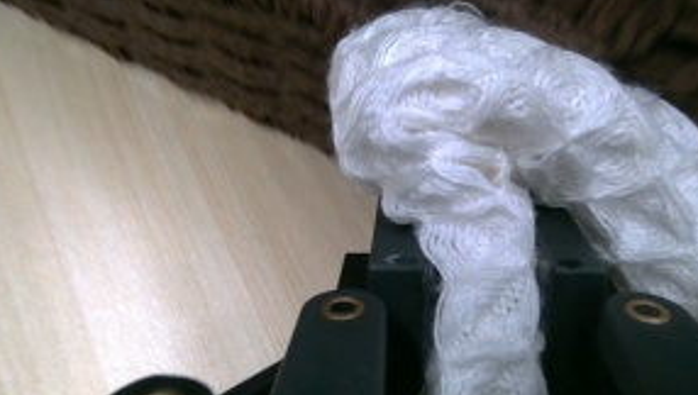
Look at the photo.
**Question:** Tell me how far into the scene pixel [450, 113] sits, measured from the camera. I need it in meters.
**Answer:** 0.075 m

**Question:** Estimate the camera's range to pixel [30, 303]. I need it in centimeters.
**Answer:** 15.5 cm

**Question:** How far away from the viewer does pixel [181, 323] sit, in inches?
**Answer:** 6.0 in

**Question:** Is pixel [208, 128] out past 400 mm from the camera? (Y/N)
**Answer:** N

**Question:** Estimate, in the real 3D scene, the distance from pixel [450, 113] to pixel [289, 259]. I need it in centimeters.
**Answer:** 9.4 cm

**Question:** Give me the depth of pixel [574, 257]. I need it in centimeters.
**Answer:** 7.3 cm

